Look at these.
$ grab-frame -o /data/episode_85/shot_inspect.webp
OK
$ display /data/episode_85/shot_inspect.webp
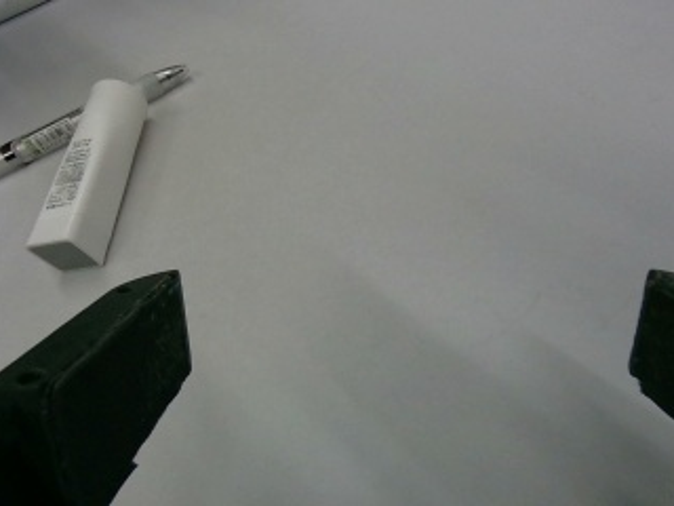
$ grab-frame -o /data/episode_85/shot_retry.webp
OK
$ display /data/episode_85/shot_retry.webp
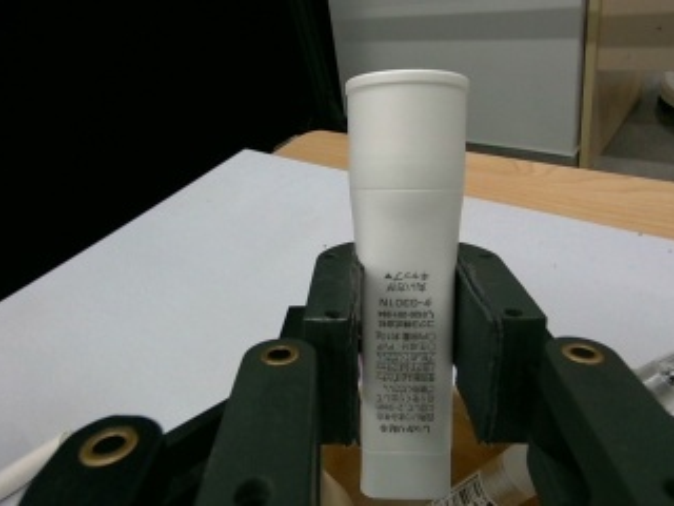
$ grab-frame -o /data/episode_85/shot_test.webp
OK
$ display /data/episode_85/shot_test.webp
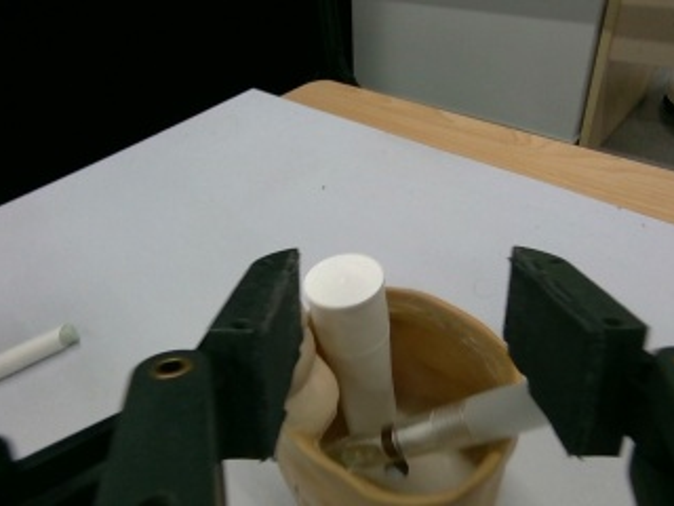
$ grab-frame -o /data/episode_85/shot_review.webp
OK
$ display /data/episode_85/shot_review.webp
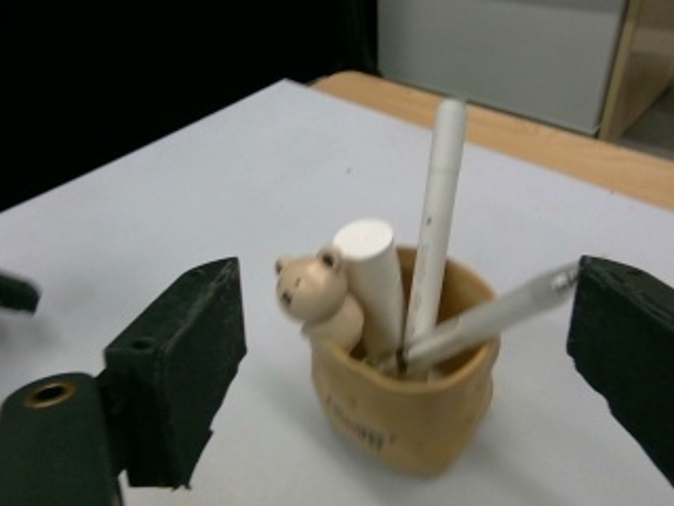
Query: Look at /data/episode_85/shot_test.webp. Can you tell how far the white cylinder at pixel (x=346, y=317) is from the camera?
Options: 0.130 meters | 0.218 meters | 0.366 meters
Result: 0.130 meters
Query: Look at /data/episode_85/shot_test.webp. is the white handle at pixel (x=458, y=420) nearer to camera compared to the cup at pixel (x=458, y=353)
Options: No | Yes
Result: Yes
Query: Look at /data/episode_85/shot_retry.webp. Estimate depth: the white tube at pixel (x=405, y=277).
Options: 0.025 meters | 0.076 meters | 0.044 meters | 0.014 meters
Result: 0.076 meters
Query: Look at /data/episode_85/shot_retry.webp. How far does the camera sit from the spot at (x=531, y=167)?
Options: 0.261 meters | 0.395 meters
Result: 0.395 meters
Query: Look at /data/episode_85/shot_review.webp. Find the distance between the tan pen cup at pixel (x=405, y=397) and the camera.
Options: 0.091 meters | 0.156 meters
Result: 0.156 meters
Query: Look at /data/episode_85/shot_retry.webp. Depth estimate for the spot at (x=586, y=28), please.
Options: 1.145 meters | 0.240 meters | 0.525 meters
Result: 1.145 meters
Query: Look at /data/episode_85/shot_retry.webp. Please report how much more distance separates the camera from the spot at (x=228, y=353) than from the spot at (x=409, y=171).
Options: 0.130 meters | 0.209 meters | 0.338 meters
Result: 0.209 meters
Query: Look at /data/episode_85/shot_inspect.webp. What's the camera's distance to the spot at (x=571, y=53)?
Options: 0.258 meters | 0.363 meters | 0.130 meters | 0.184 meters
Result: 0.184 meters
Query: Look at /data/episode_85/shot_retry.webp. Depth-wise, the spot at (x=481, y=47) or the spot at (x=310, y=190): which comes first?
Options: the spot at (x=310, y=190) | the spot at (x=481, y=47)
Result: the spot at (x=310, y=190)
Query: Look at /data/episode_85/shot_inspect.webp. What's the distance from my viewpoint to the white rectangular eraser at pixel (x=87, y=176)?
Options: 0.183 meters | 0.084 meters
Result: 0.183 meters
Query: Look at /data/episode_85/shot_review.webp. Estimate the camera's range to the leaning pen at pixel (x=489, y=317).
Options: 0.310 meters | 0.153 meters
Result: 0.153 meters
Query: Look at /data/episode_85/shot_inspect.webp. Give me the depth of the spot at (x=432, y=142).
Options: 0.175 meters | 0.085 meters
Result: 0.175 meters
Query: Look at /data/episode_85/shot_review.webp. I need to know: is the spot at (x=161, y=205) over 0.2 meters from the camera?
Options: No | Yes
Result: Yes
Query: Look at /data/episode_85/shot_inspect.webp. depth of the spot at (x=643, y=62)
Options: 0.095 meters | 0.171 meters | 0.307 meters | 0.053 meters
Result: 0.171 meters
